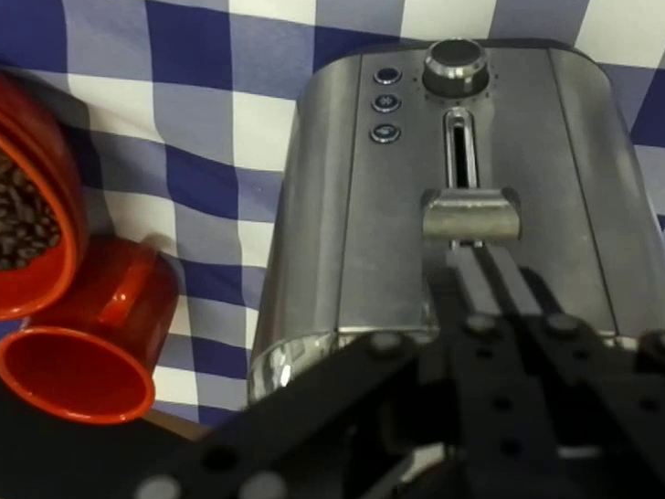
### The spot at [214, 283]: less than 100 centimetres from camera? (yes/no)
Yes.

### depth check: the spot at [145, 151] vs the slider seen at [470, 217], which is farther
spot at [145, 151]

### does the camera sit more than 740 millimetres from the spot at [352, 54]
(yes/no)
No.

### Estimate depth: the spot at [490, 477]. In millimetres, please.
83

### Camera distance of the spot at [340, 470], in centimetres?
11.2

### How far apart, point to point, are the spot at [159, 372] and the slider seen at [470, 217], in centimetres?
39.0

